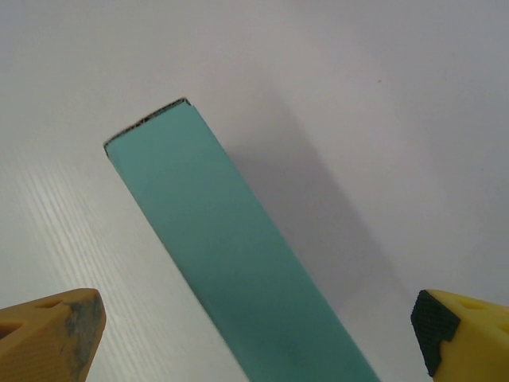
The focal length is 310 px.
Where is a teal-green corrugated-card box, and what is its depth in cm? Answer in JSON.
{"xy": [283, 333], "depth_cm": 11.6}
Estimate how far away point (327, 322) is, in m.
0.117
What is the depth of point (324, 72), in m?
0.248
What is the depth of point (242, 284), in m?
0.117
